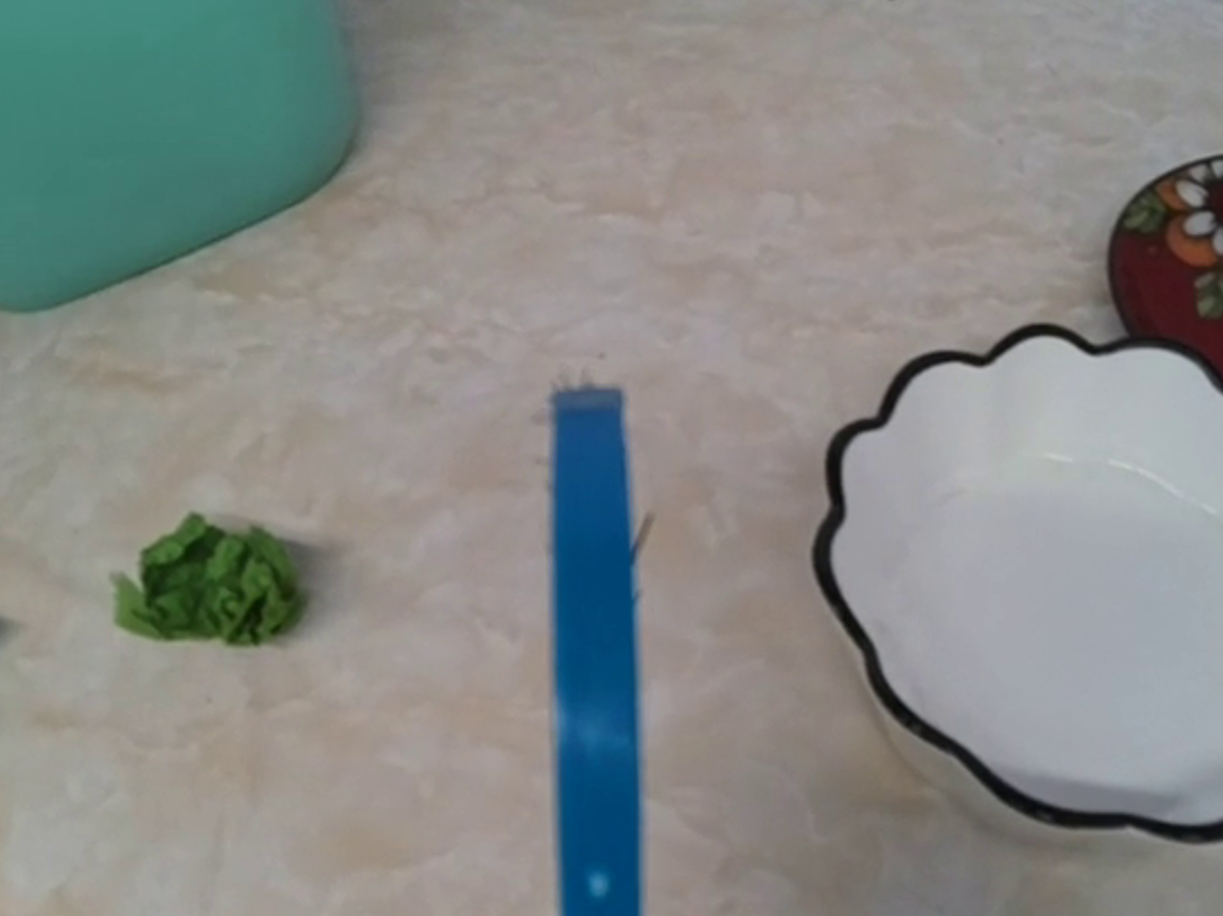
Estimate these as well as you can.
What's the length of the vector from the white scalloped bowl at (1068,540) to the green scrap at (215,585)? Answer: About 22.8 cm.
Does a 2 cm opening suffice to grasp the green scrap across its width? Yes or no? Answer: No.
